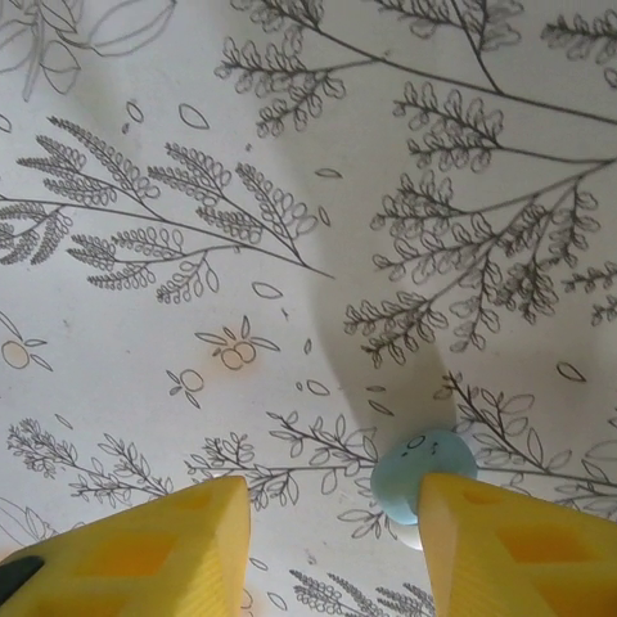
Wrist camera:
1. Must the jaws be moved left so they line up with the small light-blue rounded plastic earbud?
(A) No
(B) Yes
A
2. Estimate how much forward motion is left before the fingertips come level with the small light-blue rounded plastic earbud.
0.010 meters
